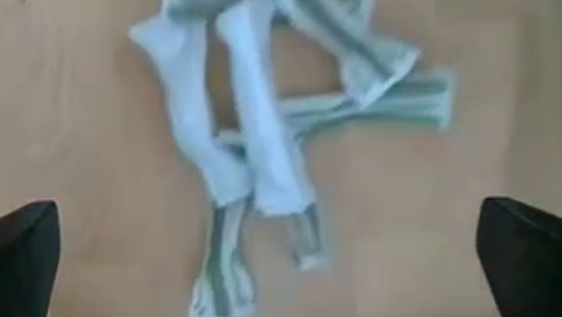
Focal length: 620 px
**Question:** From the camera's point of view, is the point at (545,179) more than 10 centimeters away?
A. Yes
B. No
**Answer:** A

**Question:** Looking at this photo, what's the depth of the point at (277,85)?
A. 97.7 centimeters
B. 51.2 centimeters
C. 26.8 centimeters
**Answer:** C

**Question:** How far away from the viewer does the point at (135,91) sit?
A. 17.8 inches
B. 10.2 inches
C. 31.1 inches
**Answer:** B

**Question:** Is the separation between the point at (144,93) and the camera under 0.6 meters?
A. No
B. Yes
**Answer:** B

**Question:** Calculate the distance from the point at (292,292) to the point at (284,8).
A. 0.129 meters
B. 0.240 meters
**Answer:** A

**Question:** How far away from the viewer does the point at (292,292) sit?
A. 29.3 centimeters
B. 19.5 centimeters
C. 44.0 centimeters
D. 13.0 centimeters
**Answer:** A

